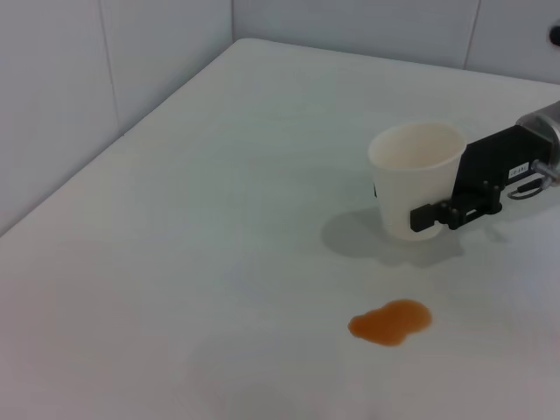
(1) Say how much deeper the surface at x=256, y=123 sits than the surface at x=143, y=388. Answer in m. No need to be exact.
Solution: roughly 0.32 m
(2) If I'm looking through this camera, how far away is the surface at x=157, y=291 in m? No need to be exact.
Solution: roughly 0.44 m
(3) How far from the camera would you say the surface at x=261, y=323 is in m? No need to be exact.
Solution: roughly 0.41 m
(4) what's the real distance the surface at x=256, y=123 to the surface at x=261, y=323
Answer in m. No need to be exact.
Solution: roughly 0.33 m
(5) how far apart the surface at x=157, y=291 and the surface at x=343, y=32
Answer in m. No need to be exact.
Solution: roughly 0.60 m
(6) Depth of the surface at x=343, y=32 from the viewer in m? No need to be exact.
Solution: roughly 0.87 m
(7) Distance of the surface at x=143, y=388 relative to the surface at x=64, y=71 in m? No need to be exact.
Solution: roughly 0.32 m
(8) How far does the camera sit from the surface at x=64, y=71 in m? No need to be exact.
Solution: roughly 0.52 m
